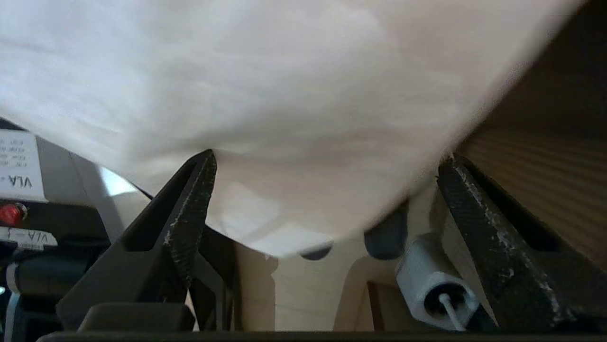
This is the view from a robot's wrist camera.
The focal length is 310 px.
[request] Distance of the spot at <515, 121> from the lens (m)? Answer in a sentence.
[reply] The range from the camera to the spot at <515, 121> is 0.562 m.
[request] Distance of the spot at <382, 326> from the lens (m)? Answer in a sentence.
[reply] The range from the camera to the spot at <382, 326> is 0.558 m.
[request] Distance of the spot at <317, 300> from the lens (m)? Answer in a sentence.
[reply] The range from the camera to the spot at <317, 300> is 0.687 m.
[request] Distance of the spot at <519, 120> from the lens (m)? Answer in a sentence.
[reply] The range from the camera to the spot at <519, 120> is 0.561 m.
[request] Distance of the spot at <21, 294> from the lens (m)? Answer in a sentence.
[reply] The range from the camera to the spot at <21, 294> is 0.477 m.
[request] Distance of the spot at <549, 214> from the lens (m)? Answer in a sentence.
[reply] The range from the camera to the spot at <549, 214> is 0.300 m.
